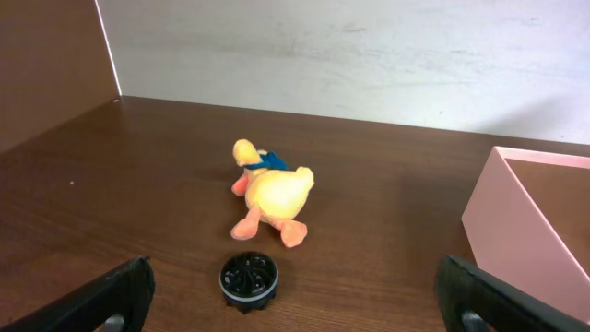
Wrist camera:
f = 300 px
**Question:** As pictured, is the small black round toy to the right or the left of the gripper fingers? Answer in JSON.
**Answer:** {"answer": "left"}

**Question:** Answer left or right: which side of the hand is the yellow plush duck on in the photo? Answer in JSON.
**Answer:** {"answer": "left"}

**Question:** With respect to the picture, does the yellow plush duck head down or up to reach the small black round toy? Answer in JSON.
**Answer:** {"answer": "down"}

